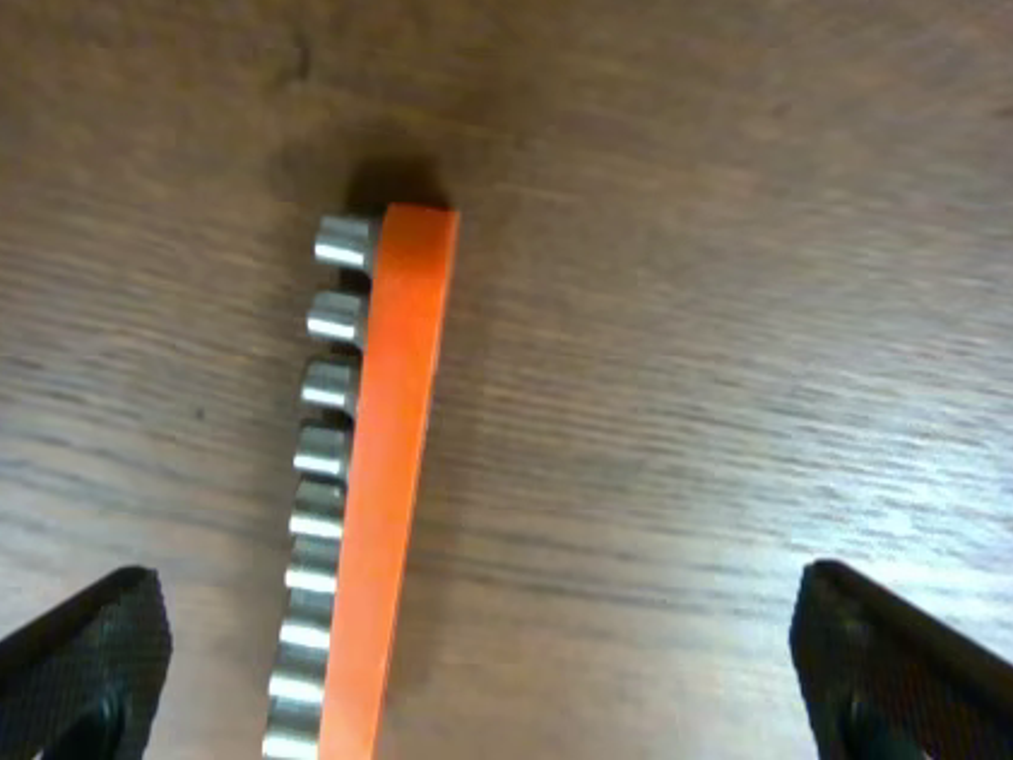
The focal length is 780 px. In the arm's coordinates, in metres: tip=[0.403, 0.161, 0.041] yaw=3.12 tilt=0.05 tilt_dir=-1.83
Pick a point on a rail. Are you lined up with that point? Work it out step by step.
Rail: pixel (376, 472)
Spot straight below the gripper: (477, 410)
Gap right in the picture ~ -0.016 m
Gap up in the picture ~ -0.001 m
Picture right, in the arm's axes = (cos(yaw), sin(yaw)) = (cos(3.12), sin(3.12)) = (-1.000, 0.022)
Picture up, in the arm's axes = (-sin(yaw), cos(yaw)) = (-0.022, -1.000)
Move = gap right * picture right + gap up * picture up = -0.016 * (-1.000, 0.022) + (-0.001) * (-0.022, -1.000) = (0.016, 0.001) m
New position = tip + move = (0.403, 0.161) + (0.016, 0.001) = (0.419, 0.162) m
Distance to move = sqrt(0.016**2 + 0.001**2) = 0.016 m
Lined up (within 0.02 m)? 0.016 < 0.02, so yes
